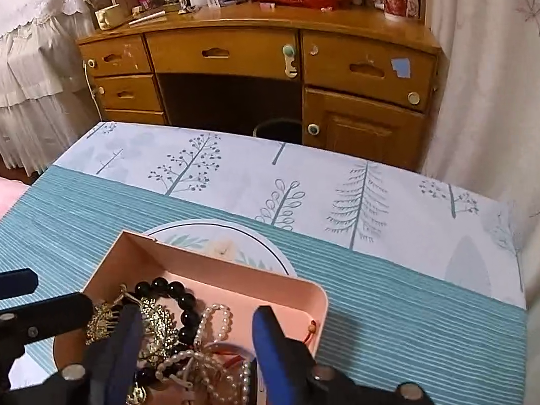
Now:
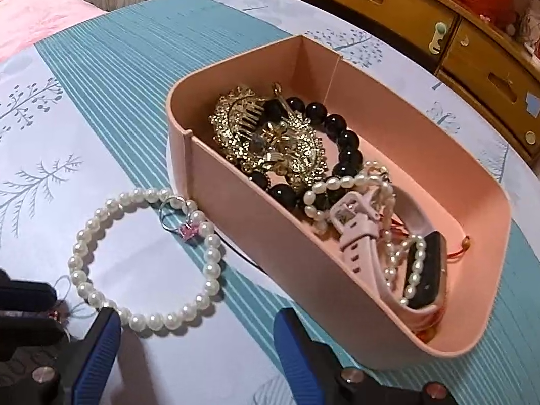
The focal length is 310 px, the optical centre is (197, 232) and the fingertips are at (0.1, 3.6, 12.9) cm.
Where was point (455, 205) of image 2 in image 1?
[293, 302]
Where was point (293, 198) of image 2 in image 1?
[152, 375]
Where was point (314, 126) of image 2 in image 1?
[161, 298]
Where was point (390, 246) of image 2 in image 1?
[229, 377]
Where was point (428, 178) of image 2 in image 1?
[261, 293]
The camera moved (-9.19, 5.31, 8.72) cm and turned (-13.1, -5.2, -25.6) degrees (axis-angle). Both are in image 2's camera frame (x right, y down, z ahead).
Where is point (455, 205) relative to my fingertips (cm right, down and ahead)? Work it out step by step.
Match in image 1: (293, 302)
Lens distortion: too large to triangulate
Depth by eye: about 14.8 cm
Right of the camera: about 16.7 cm
Down from the camera: about -1.7 cm
From the fingertips = (right, down, depth) - fingertips = (16.7, -1.7, 14.8) - (0.1, 3.6, 12.9) = (16.6, -5.3, 1.9) cm
Would closing now pinch that exact spot? no
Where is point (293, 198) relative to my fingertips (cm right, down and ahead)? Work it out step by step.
Match in image 1: (152, 375)
Lens distortion: too large to triangulate
Depth by eye: about 14.5 cm
Right of the camera: about 4.7 cm
Down from the camera: about -1.6 cm
From the fingertips = (right, down, depth) - fingertips = (4.7, -1.6, 14.5) - (0.1, 3.6, 12.9) = (4.6, -5.2, 1.6) cm
Would closing now pinch that exact spot? no
